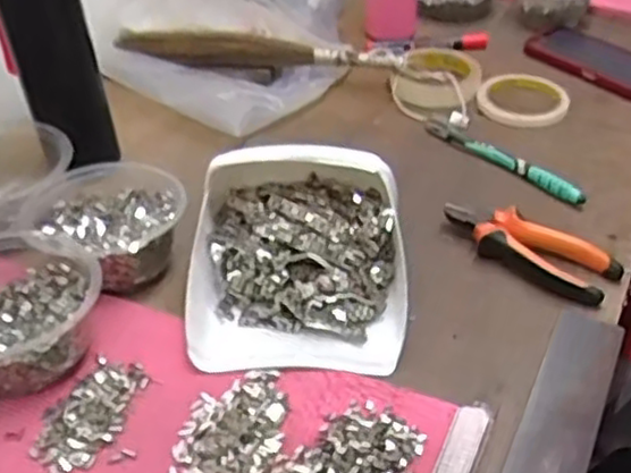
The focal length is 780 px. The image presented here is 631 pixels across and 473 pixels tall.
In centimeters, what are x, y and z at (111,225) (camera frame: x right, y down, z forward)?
(-15.8, -0.8, 63.9)

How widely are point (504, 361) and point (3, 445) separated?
32.9cm

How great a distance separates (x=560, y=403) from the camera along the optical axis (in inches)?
19.72

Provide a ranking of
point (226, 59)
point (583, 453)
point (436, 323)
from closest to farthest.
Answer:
point (583, 453) < point (436, 323) < point (226, 59)

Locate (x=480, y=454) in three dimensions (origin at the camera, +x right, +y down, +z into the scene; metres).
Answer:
(0.105, 0.139, 0.480)

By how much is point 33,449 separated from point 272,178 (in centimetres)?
26.7

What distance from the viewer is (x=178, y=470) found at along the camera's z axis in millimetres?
471

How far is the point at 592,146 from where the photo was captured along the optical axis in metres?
0.746

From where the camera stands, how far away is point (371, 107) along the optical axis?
84.5cm

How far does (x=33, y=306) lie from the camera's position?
55.5cm

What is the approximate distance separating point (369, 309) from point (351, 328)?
0.021m

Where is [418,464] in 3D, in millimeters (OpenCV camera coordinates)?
(62, 139, 461)

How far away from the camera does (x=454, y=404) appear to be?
1.622 feet

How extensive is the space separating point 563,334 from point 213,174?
0.288m

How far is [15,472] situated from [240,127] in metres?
0.378

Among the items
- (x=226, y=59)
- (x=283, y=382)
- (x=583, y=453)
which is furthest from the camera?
(x=226, y=59)

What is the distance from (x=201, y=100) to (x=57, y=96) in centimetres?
13.0

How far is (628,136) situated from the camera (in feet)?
2.520

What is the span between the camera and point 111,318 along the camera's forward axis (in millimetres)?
582

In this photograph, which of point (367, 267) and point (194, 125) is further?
point (194, 125)

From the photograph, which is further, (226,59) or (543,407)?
(226,59)

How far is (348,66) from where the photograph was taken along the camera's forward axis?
0.842m

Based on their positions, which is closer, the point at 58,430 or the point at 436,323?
the point at 58,430
